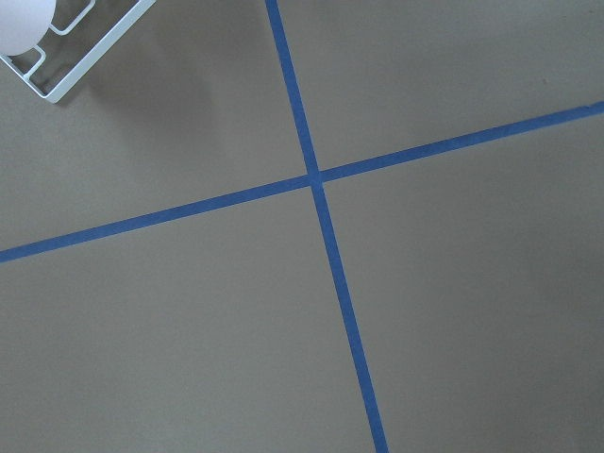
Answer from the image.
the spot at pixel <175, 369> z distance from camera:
372 mm.
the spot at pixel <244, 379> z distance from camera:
369 mm.
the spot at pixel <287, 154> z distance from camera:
373 mm.
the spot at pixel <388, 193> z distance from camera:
368 mm.
